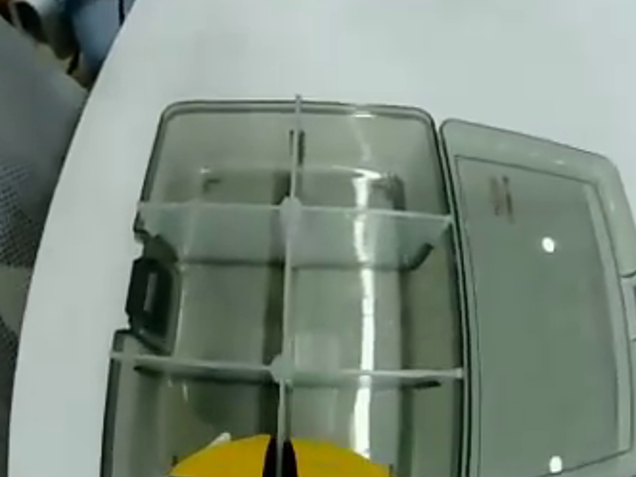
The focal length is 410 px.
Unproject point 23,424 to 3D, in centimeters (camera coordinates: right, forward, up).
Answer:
(-13.8, 14.0, -8.8)

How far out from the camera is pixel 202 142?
175 millimetres

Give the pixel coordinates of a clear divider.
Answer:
(286, 407)

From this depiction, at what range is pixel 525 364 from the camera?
144mm

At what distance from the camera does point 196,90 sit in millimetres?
225

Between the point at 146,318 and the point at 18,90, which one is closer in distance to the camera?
the point at 146,318

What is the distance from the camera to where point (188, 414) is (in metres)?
0.150

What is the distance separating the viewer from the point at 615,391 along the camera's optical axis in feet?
0.465

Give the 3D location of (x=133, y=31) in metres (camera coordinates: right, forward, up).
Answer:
(-0.134, 0.253, 0.158)

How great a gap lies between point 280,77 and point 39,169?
16.1 centimetres

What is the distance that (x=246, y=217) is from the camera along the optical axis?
0.468ft

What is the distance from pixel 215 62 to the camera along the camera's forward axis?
23.7cm

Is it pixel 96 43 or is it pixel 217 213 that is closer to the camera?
pixel 217 213

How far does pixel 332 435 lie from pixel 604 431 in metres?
0.126

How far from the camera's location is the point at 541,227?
0.553 feet

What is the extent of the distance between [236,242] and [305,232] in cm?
2.9

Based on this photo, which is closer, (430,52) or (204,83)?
(204,83)

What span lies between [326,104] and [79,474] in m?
0.196
